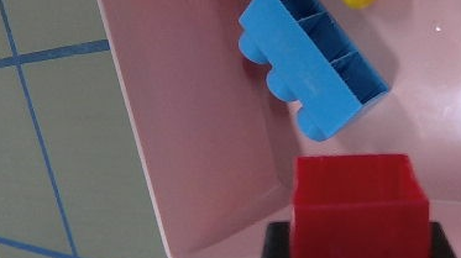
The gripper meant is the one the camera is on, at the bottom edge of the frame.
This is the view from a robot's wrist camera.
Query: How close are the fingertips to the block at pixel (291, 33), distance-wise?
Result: 195 mm
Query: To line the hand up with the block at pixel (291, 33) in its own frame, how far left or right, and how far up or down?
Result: left: 25 mm, up: 47 mm
